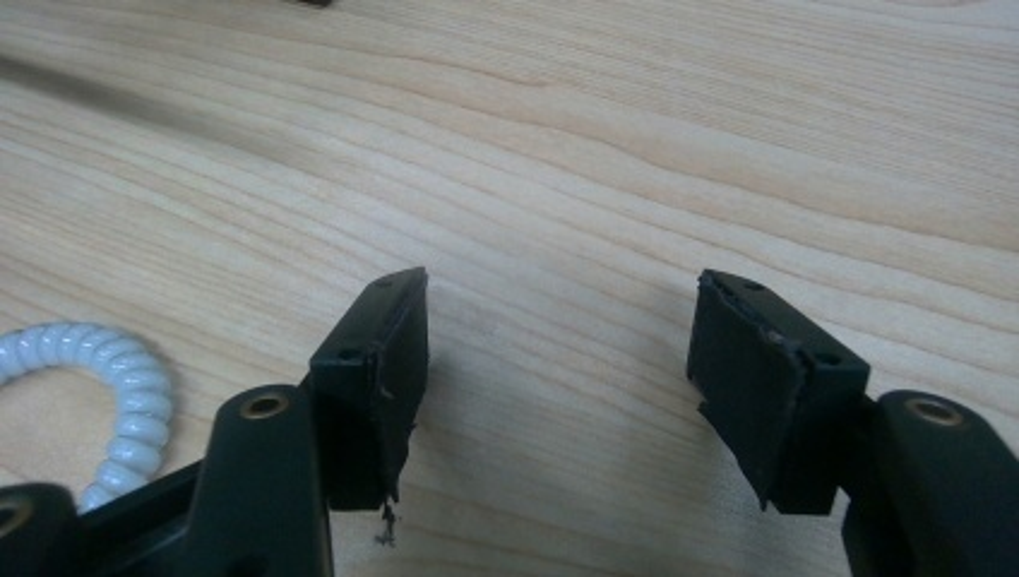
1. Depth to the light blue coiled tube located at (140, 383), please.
10.0 cm
